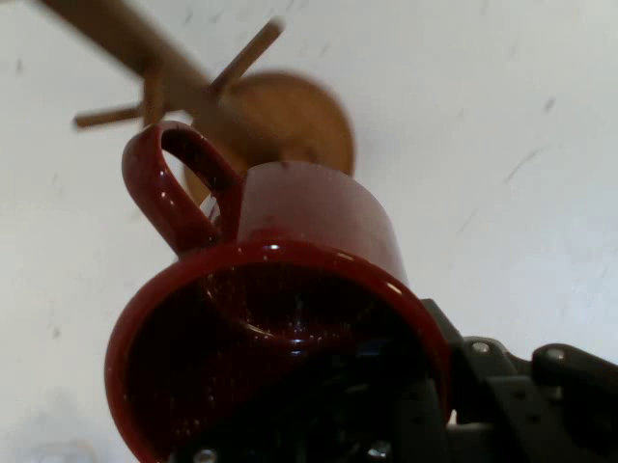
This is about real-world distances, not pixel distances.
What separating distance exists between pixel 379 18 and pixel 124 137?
25.2 cm

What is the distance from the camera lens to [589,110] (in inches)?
16.97

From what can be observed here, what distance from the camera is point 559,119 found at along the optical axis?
17.15 inches

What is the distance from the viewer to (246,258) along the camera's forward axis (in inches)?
5.03

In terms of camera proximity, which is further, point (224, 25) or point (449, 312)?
point (224, 25)

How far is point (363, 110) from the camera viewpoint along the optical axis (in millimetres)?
480

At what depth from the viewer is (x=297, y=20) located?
515 mm

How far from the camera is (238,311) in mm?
211

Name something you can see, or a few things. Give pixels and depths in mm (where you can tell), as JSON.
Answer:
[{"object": "mug tree", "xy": [242, 116]}, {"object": "red mug", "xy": [291, 319], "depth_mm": 212}]

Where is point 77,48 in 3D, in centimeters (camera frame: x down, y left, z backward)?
(-17.9, 22.8, -57.9)

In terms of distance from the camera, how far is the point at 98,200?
0.535 meters

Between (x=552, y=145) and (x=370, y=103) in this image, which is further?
(x=370, y=103)

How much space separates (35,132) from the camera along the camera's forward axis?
0.571 metres

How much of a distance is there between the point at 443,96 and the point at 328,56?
105mm

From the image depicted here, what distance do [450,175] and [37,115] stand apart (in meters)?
0.401

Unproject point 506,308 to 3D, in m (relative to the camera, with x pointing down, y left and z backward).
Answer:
(0.055, -0.140, -0.419)

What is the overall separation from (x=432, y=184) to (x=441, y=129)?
4.5 cm
